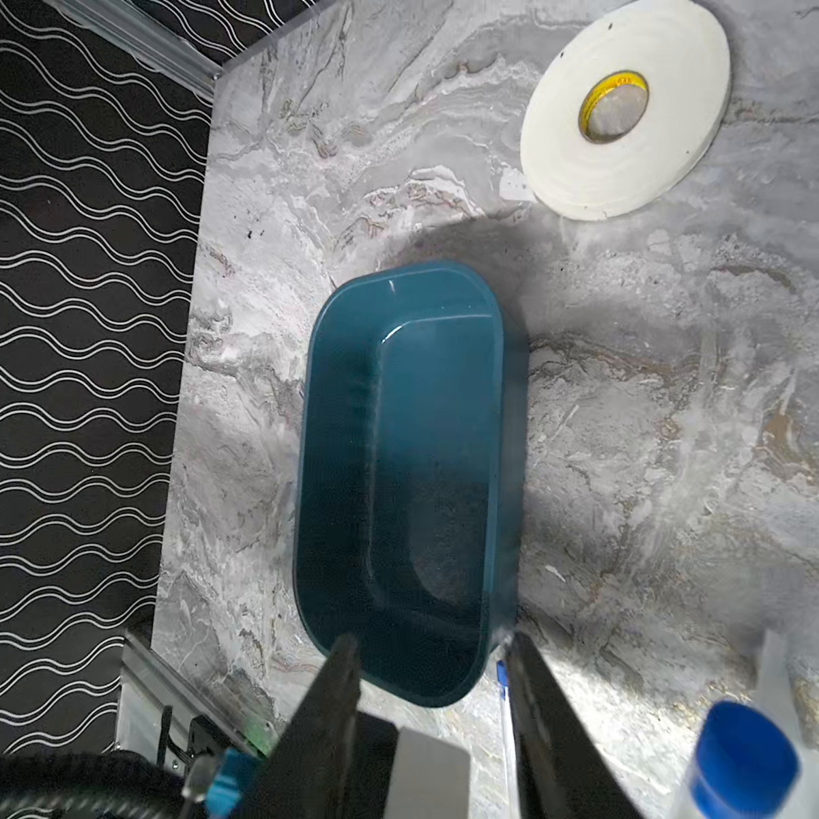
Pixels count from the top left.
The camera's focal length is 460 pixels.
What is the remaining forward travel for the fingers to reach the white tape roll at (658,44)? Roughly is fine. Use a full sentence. The along-axis distance from the fingertips to the white tape roll works out to 264 mm.
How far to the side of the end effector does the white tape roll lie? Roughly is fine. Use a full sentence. The lateral offset of the white tape roll from the gripper fingertips is 128 mm to the right.
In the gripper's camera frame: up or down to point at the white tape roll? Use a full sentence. For the fingers to point right at the white tape roll, the wrist-cam view says move up.
